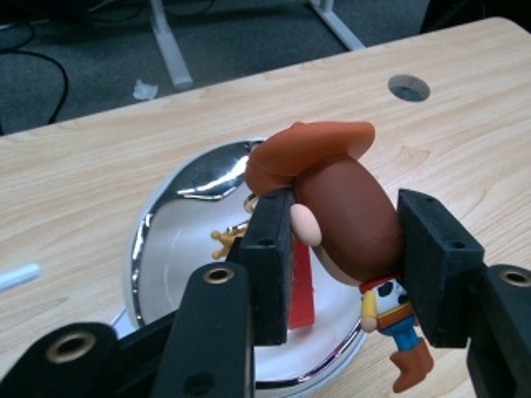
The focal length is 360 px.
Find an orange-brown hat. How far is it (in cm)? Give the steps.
Pixel: (311, 148)
Endpoints: (298, 121), (315, 166)
Apparent span = sqrt((315 - 298)**2 + (166 - 121)**2) = 48 px
True span ~ 1.4 cm
Depth = focal length * true span / apparent span = 360 * 1.4 / 48 = 10.5 cm
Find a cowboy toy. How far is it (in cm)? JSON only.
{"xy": [347, 221], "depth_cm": 9.4}
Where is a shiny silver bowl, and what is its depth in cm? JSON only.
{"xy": [166, 239], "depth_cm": 16.2}
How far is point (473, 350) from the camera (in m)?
0.072
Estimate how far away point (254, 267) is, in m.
0.074
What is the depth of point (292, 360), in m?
0.186
